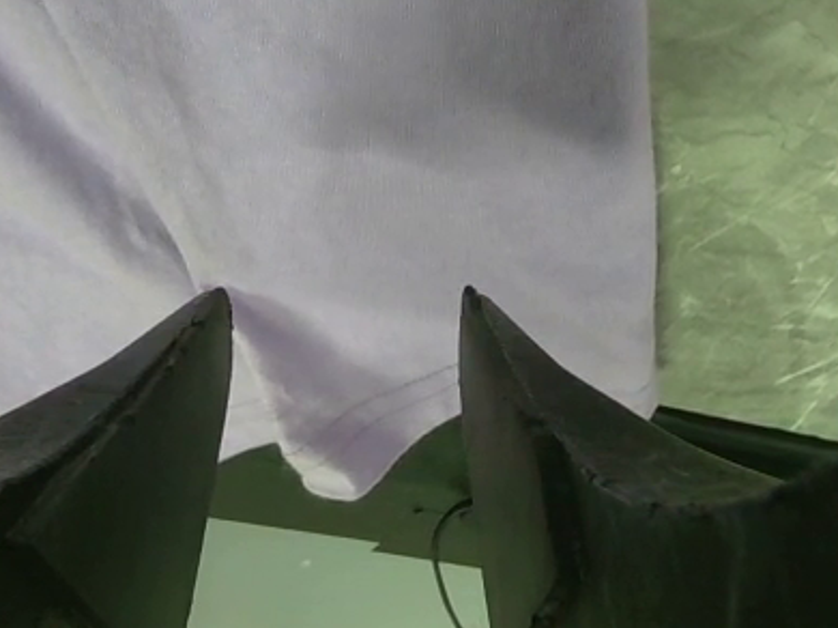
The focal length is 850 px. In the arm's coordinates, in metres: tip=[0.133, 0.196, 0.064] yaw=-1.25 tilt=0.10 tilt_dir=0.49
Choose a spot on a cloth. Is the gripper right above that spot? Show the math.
Cloth: at (89, 11)
Spot straight below the gripper: (353, 116)
Gap right in the picture ≈ -0.050 m
Gap up in the picture ≈ 0.030 m
Picture right, in the arm's axes = (cos(yaw), sin(yaw)) = (cos(-1.25), sin(-1.25)) = (0.315, -0.949)
Picture up, in the arm's axes = (-sin(yaw), cos(yaw)) = (0.949, 0.315)
Move = gap right × picture right + gap up × picture up = -0.050 × (0.315, -0.949) + 0.030 × (0.949, 0.315) = (0.013, 0.057) m
New position = tip + move = (0.133, 0.196) + (0.013, 0.057) = (0.146, 0.253) m
Distance to move = √(0.013² + 0.057²) = 0.058 m
Lined up (within 0.02 m)? 0.058 ≥ 0.02, so no
